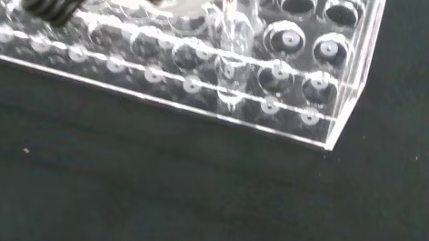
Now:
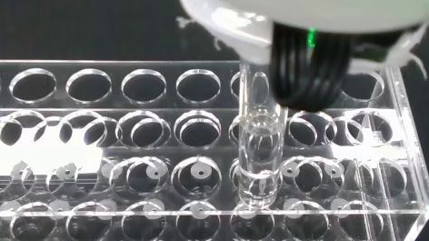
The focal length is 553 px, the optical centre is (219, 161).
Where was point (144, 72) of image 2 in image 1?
out of view
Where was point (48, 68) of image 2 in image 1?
out of view
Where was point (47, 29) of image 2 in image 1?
out of view
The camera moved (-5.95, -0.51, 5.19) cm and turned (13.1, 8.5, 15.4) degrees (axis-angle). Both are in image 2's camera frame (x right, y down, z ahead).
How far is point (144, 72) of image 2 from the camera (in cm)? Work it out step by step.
In image 1: out of view, so can't triangulate
Depth ≈ 36.1 cm
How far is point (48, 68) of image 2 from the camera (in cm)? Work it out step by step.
In image 1: out of view, so can't triangulate
Depth ≈ 36.2 cm
